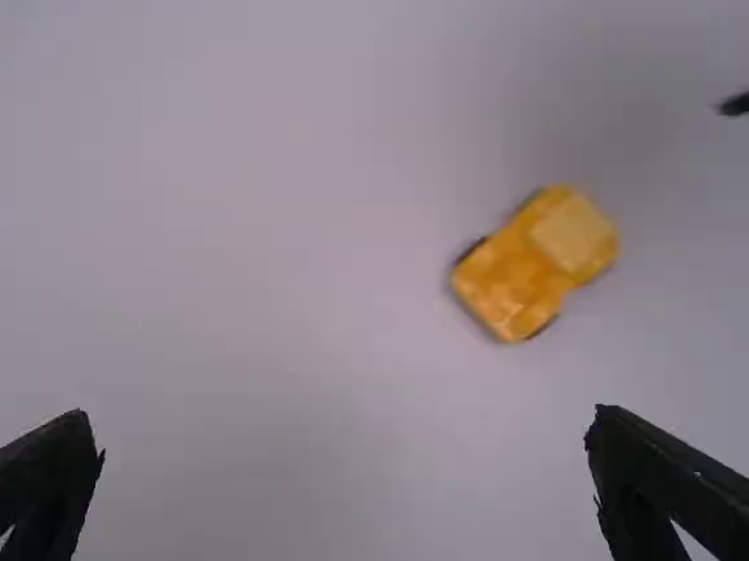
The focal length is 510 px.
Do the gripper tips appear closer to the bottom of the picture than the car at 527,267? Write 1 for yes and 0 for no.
1.
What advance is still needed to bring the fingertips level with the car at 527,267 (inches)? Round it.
7 in.
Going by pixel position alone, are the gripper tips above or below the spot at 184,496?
Above.
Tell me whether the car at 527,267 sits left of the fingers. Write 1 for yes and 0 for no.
0
